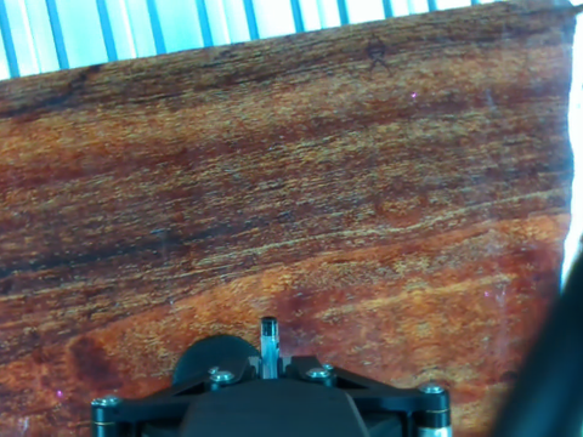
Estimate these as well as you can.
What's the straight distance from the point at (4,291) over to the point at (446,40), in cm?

The distance is about 44.0 cm.

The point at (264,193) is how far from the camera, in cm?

Approximately 48.0 cm.

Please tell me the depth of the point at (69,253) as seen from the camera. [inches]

It's roughly 18.1 in from the lens.

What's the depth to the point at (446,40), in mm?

I'd estimate 498 mm.

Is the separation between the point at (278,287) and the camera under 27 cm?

nope

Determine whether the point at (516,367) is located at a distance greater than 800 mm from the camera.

nope

